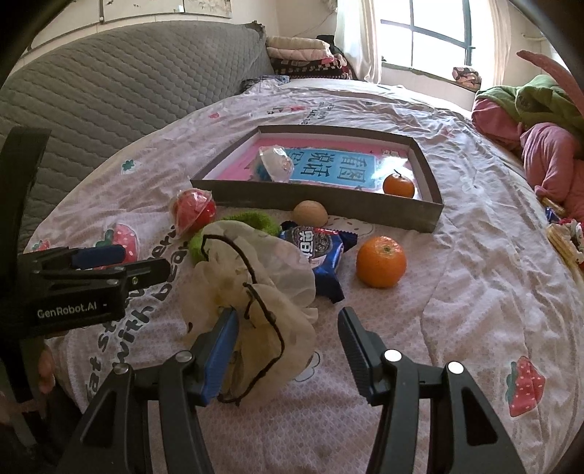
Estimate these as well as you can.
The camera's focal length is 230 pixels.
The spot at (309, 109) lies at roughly 54 cm from the camera.
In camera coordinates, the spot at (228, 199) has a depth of 26 cm.
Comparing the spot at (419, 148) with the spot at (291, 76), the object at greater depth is the spot at (291, 76).
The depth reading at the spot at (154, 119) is 63 cm.
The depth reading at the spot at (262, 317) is 11 cm.
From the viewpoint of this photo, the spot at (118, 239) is 22 cm away.
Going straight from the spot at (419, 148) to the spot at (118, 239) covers 45 cm.
